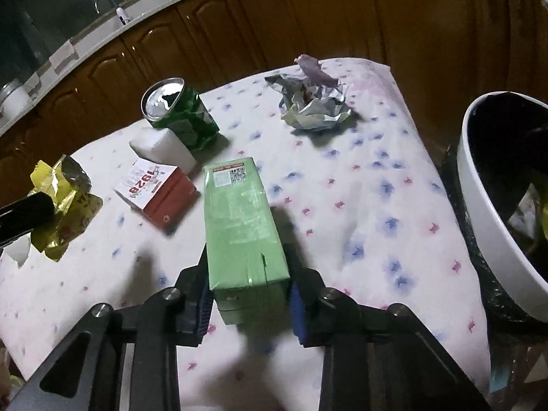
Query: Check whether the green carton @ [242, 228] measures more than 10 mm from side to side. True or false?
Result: True
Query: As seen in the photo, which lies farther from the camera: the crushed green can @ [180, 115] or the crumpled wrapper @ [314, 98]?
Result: The crushed green can
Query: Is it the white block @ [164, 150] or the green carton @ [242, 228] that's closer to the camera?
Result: The green carton
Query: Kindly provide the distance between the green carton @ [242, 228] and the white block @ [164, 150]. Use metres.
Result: 0.136 m
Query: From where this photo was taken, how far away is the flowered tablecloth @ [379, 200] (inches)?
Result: 5.4 in
